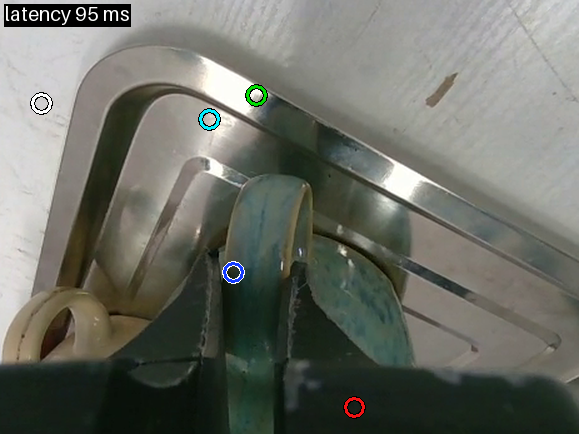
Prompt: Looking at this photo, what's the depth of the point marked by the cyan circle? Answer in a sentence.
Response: From where the picture was taken, the point marked by the cyan circle is about 6.6 in away.

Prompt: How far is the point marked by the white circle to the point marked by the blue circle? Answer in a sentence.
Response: The straight-line distance between the point marked by the white circle and the point marked by the blue circle is 4.1 in.

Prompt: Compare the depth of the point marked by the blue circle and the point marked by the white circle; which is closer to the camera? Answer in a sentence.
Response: Comparing the point marked by the blue circle and the point marked by the white circle, the smaller distance from the camera belongs to the point marked by the blue circle.

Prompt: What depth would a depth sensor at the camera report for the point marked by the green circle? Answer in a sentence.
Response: The estimated depth of the point marked by the green circle from the camera is 6.0 in.

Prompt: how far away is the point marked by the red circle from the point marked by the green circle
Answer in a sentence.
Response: The estimated distance from the point marked by the red circle to the point marked by the green circle is 5.1 in.

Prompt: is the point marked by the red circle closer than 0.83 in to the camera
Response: no

